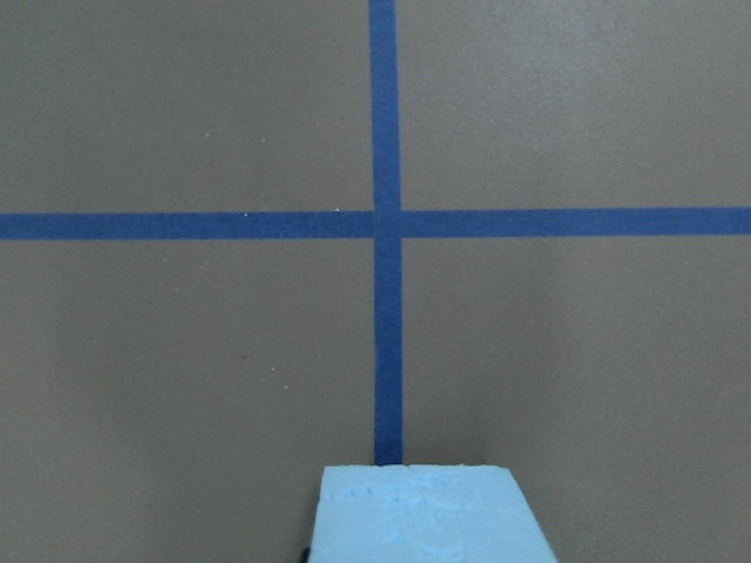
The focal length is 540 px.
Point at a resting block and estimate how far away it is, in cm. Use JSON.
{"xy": [392, 513], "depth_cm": 14.0}
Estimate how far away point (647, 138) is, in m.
0.193
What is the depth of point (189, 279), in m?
0.196
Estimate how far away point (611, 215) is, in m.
0.192
